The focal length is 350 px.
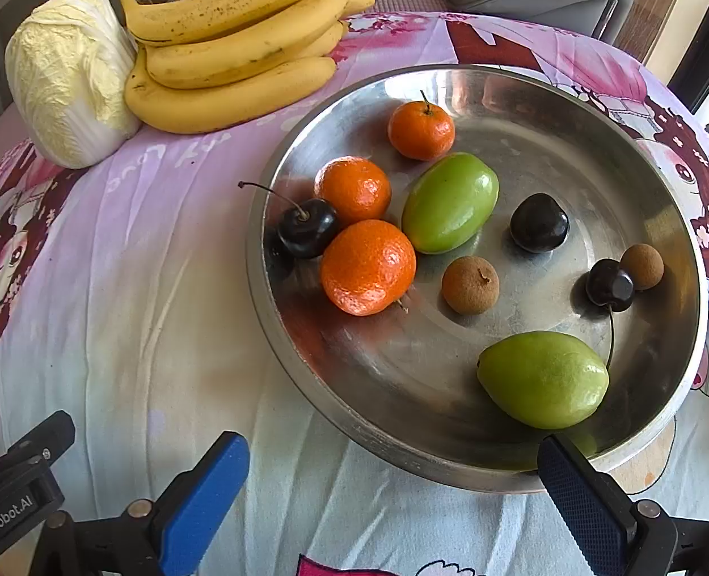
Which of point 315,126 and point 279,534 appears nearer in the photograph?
point 279,534

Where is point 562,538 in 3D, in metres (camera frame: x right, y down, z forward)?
(0.089, 0.107, 0.101)

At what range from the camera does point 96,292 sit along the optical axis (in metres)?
0.184

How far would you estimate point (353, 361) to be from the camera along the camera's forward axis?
0.475 feet

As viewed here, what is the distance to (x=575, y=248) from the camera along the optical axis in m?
0.164

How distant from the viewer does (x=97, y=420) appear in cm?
14.8

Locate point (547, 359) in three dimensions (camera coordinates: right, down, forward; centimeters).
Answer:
(7.0, 2.5, 11.0)

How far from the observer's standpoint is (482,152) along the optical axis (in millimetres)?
196

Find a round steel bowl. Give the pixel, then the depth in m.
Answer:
(606, 183), 0.173 m

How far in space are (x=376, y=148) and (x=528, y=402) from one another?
6.34 inches

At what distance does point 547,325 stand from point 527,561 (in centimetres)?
11.1

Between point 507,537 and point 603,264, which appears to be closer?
point 507,537

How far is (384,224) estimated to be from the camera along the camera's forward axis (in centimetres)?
14.2

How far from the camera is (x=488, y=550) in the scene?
0.345ft

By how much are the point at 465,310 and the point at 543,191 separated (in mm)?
99

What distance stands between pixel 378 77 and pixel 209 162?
4.83 inches

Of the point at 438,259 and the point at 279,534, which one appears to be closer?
the point at 279,534

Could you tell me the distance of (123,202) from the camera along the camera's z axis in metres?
0.212

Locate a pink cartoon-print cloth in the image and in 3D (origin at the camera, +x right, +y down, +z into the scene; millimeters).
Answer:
[118, 284], at (-149, -7, 183)
